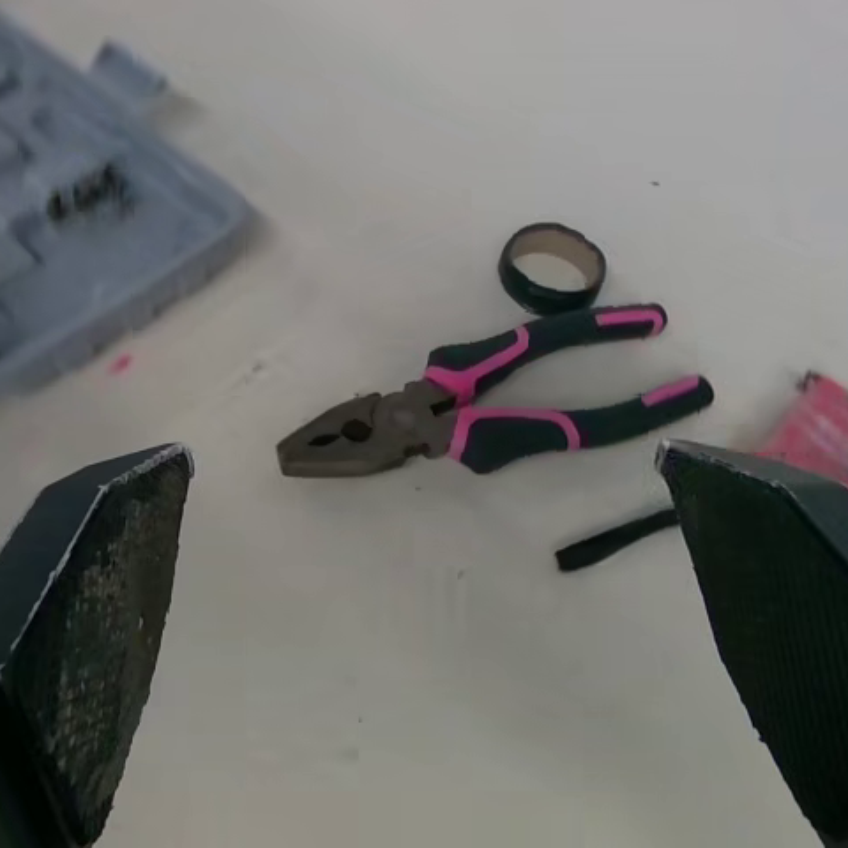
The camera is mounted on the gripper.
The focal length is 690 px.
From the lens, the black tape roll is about 12 inches away.
